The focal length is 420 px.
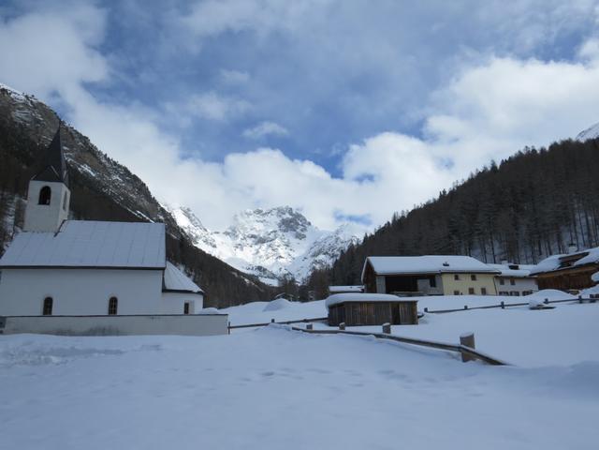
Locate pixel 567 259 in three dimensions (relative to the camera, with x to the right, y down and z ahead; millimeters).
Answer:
(35169, 4481, 55188)

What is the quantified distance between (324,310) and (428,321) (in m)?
13.6

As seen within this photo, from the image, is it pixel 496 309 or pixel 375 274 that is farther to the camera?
pixel 375 274

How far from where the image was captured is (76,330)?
24.6 m

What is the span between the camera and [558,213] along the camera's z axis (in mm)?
78688

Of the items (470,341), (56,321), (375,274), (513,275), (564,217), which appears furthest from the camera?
(564,217)

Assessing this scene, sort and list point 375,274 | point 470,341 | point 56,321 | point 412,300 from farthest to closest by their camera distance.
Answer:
point 375,274 > point 412,300 > point 56,321 > point 470,341

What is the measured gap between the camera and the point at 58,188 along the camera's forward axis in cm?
3375

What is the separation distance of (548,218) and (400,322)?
62759 mm

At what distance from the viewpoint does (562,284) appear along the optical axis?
2191 inches

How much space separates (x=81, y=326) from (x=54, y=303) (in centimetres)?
584

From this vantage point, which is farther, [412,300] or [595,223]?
[595,223]

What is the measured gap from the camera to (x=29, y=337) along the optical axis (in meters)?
22.3

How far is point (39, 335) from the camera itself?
76.2 feet

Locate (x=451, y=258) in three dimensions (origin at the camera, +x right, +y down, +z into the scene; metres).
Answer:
(21.46, 4.69, 59.38)

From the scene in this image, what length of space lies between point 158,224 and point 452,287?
39.0 m

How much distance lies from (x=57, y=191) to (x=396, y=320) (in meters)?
28.2

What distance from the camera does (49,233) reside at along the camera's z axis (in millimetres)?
32094

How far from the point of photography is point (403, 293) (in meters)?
51.9

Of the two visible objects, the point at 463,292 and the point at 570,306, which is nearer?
the point at 570,306

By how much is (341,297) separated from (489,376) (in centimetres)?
2154

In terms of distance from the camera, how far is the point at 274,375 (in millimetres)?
10750

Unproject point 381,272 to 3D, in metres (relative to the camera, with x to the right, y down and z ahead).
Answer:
(10.60, 6.11, 54.44)
